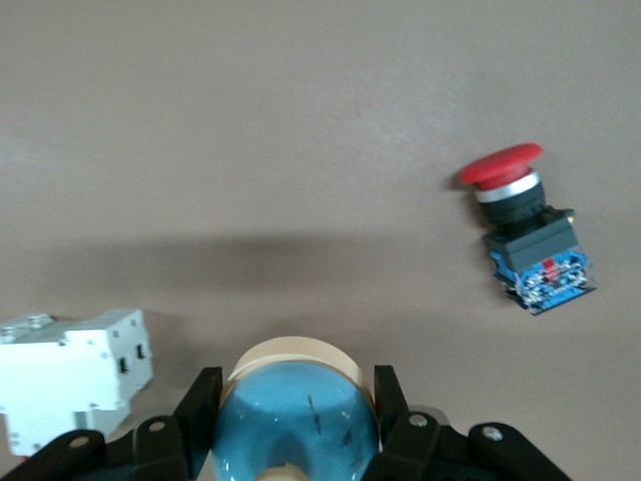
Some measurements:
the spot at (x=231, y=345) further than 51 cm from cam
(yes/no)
No
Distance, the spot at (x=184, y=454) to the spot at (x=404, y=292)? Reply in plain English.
About 14.2 cm apart.
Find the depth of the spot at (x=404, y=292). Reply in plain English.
21.3 cm or so.
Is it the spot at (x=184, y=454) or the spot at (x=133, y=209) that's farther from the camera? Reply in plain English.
It's the spot at (x=133, y=209).
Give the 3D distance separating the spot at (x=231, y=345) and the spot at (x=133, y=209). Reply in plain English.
Around 9.4 cm, point to point.
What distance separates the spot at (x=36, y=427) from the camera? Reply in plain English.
Approximately 19.8 cm.
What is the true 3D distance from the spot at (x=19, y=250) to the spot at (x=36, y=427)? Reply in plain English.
Roughly 9.7 cm in a straight line.
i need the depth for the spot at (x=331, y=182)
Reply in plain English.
20.7 cm.
